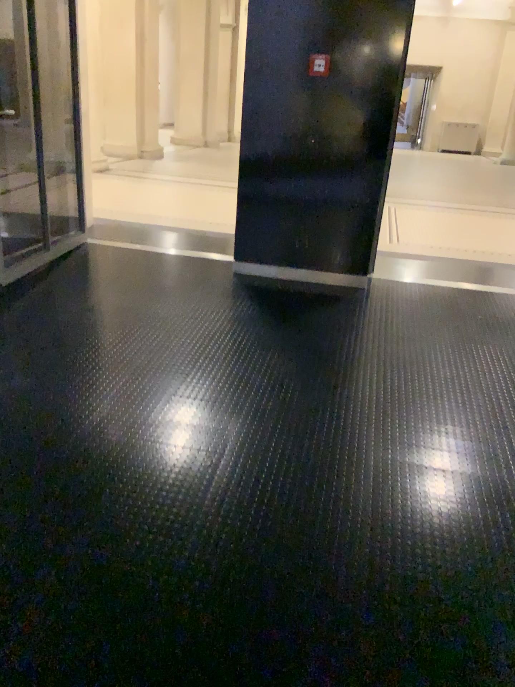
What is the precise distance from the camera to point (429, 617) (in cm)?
170

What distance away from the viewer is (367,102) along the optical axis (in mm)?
3832

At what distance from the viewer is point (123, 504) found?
2.06 meters

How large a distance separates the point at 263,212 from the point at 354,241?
0.71 m

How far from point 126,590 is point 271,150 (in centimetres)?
313

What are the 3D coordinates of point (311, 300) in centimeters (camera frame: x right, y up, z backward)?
(38, 25, -398)

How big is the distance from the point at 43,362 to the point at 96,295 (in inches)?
37.8

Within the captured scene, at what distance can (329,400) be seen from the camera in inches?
110

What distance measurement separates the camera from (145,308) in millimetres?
3654

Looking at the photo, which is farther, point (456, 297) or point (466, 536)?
point (456, 297)

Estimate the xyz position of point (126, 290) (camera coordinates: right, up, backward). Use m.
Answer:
(-0.90, 0.32, -3.94)

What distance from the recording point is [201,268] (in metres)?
4.43

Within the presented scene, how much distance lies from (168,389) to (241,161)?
6.59 feet

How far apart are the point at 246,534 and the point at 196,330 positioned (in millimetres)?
1655

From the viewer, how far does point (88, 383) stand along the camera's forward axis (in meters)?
2.79

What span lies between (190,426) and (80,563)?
2.69 feet

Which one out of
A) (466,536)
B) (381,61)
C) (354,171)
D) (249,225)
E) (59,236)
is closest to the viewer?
(466,536)

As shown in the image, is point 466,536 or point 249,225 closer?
point 466,536

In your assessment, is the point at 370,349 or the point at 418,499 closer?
the point at 418,499

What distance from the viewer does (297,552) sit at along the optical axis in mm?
1892

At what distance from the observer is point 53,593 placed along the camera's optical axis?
5.57 feet

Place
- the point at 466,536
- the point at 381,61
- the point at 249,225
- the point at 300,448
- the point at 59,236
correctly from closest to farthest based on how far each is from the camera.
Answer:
1. the point at 466,536
2. the point at 300,448
3. the point at 381,61
4. the point at 249,225
5. the point at 59,236

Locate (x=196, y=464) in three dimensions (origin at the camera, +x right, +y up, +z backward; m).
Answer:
(-0.24, -0.51, -2.29)
